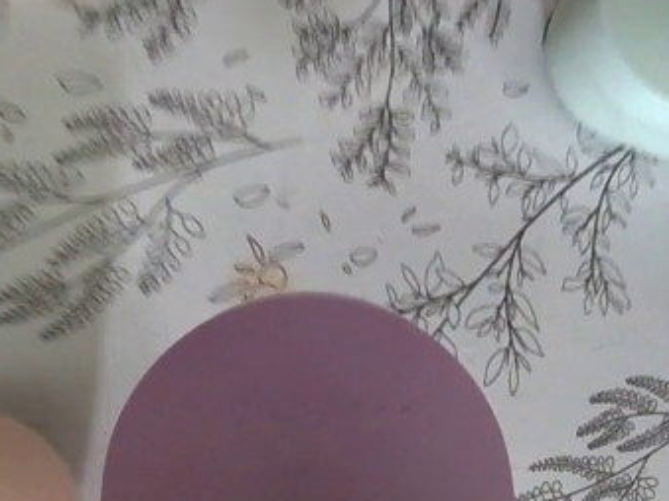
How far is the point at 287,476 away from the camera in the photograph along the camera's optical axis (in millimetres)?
69

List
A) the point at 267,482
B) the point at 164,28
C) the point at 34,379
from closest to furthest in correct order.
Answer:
the point at 267,482, the point at 34,379, the point at 164,28

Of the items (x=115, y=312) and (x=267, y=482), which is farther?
(x=115, y=312)

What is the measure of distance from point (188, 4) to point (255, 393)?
3.95 inches

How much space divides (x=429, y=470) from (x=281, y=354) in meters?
0.018

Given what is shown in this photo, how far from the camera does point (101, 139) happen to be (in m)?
0.138

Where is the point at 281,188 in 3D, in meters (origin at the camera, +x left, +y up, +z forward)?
(0.010, 0.011, 0.145)

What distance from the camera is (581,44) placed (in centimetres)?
15.1

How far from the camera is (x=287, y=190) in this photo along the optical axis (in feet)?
0.476

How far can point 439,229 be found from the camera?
152 mm

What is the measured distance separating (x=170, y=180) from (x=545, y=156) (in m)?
0.077

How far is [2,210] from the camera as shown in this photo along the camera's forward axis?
13.1 cm

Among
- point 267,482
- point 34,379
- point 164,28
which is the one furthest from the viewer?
point 164,28

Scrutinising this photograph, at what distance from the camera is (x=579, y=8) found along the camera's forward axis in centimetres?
15.2

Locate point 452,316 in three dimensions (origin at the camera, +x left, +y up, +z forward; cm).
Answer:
(-2.3, -1.3, 14.8)

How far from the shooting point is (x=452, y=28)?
163 mm

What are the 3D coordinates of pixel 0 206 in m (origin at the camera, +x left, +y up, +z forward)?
(0.057, 0.008, 0.131)

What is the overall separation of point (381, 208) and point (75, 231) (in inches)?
2.24

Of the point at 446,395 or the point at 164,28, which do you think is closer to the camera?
the point at 446,395

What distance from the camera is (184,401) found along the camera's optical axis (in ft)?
0.232

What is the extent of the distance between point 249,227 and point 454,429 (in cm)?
7.6

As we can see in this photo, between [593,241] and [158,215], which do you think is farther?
[593,241]

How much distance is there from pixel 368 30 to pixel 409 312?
0.189ft
